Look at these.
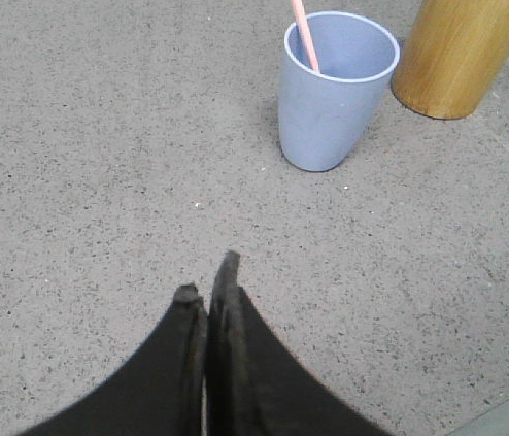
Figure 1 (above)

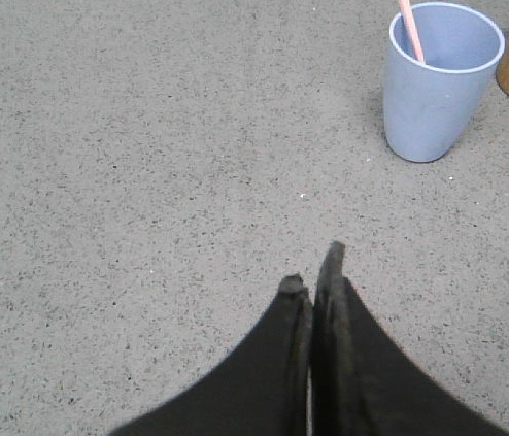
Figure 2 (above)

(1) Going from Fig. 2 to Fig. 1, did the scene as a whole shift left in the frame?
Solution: Yes
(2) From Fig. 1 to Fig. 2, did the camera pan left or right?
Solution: Left
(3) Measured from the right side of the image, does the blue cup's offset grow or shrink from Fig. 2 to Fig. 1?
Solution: Grow
